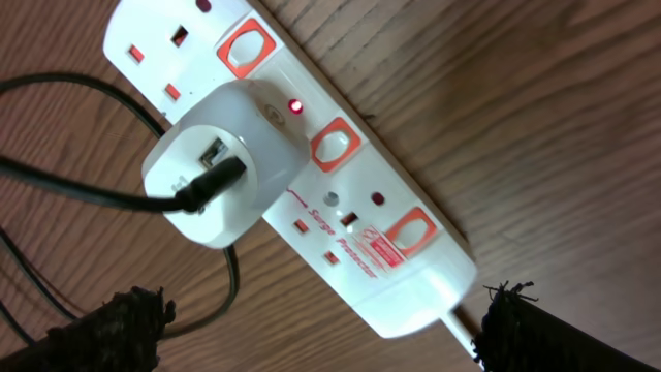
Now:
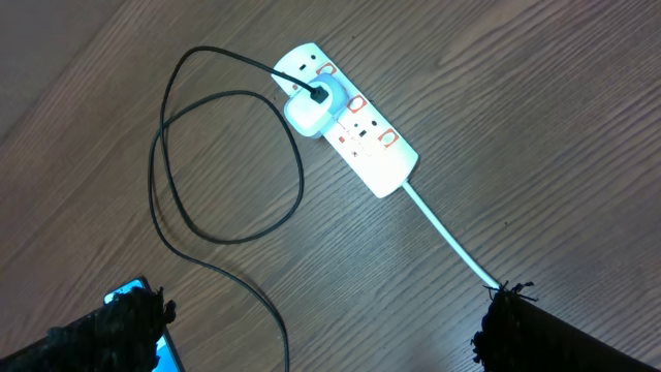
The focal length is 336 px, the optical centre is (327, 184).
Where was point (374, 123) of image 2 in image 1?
[377, 198]
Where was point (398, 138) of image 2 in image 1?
[433, 233]
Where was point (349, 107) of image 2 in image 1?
[315, 158]
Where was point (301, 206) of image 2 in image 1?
[239, 299]
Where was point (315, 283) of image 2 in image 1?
out of view
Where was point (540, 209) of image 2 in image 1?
out of view
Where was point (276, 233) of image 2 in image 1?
[204, 330]
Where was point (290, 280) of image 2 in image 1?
out of view
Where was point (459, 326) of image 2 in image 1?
out of view
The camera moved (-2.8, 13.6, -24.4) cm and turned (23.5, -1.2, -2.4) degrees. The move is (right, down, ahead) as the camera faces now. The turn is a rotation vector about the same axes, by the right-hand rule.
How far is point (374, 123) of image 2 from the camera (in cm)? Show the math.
In image 1: (377, 198)
Lens distortion: small
Corrected for the turn = (377, 198) rotated by (-23.5, 1.2, 2.4) degrees = (386, 350)
Shift in y = 350 − 123 = 227 px
Pixels from centre = 350 − 184 = 166 px
Depth = (focal length × move down − pixels from centre × move ahead) / shift = (336 × 13.6 − 166 × (-24.4)) / 227 = (4569.6 − (-4050.4)) / 227 = 8620 / 227 = 38.0 cm
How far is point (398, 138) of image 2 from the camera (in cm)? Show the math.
In image 1: (433, 233)
Lens distortion: small
Corrected for the turn = (433, 233) rotated by (-23.5, 1.2, 2.4) degrees = (454, 399)
Shift in y = 399 − 138 = 261 px
Pixels from centre = 399 − 184 = 215 px
Depth = (focal length × move down − pixels from centre × move ahead) / shift = (336 × 13.6 − 215 × (-24.4)) / 261 = (4569.6 − (-5246)) / 261 = 9815.6 / 261 = 37.6 cm
